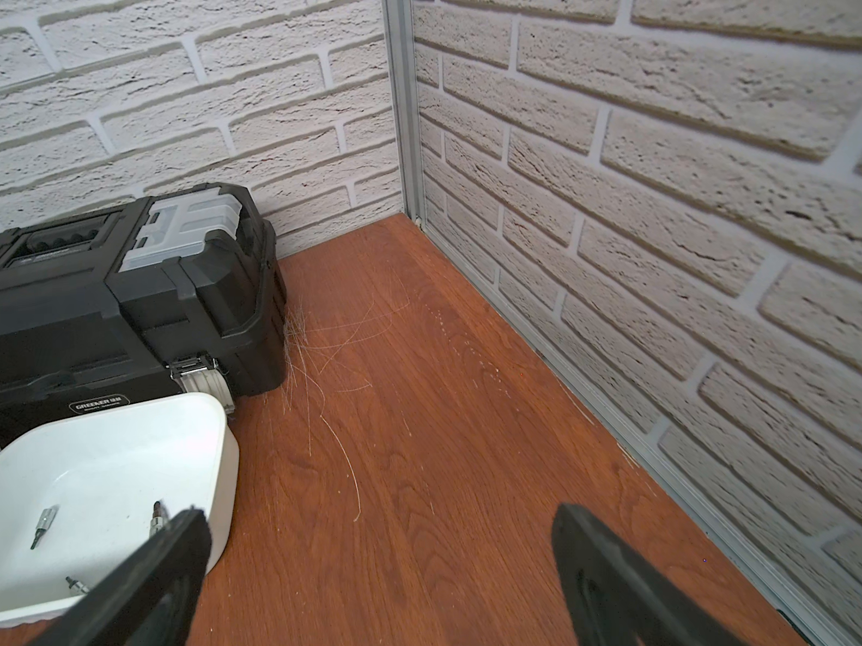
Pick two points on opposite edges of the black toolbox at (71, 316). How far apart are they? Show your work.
Physical size ≈ 22.2 cm
Edges: (49, 222), (94, 410)
Apparent size = sqrt((94 - 49)^2 + (410 - 222)^2) = 193 px
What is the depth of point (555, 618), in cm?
27.1
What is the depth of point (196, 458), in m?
0.394
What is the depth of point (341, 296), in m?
0.547
